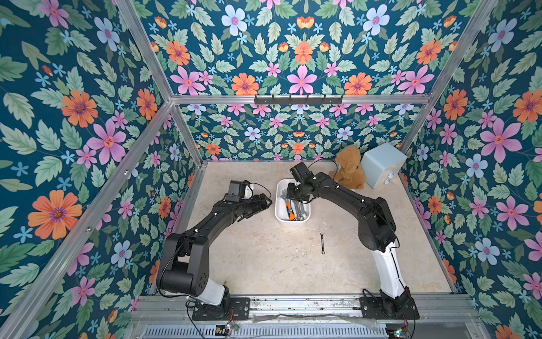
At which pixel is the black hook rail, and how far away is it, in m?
(290, 100), 0.945 m
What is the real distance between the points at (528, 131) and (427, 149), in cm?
41.7
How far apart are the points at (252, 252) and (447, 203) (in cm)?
86.8
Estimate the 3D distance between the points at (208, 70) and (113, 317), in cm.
94.9
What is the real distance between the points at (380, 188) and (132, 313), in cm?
119.8
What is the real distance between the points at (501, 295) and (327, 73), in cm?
99.5
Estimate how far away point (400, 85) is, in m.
0.918
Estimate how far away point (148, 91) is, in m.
0.839
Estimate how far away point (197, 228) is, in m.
0.521
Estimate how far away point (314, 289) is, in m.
0.799
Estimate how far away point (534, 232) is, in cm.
57.4
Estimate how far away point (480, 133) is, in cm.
73.1
